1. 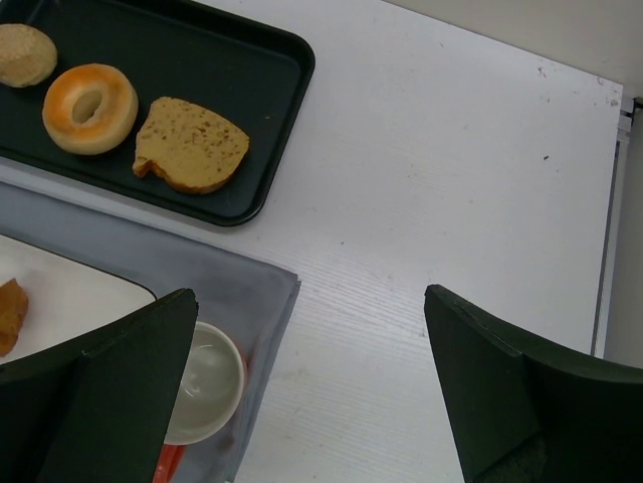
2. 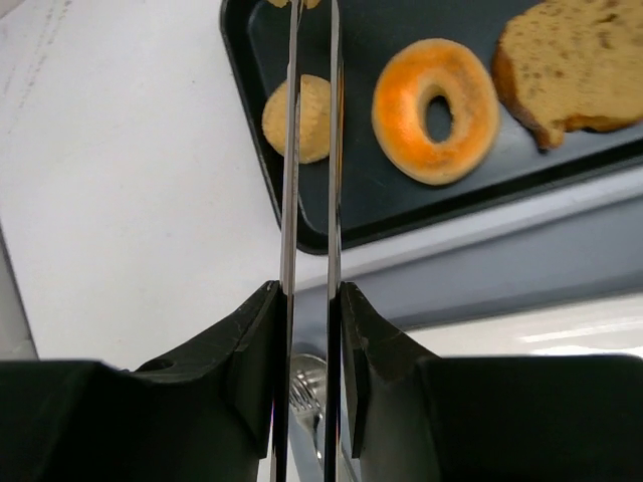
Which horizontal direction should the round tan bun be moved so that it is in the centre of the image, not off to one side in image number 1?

right

